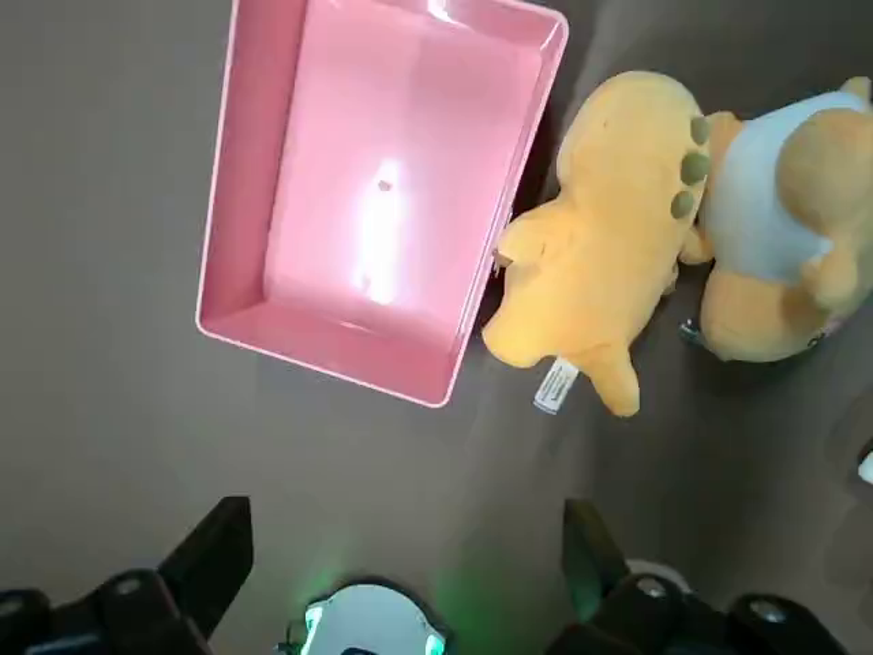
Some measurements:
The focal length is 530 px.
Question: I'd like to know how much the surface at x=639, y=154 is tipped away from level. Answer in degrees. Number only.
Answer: 20

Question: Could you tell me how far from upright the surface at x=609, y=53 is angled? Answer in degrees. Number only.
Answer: 90

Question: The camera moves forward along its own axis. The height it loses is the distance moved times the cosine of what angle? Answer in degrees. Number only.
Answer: 20

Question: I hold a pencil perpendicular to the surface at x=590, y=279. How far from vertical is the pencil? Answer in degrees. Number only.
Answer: 7

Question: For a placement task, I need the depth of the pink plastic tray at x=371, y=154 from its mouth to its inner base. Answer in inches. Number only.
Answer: 3.7

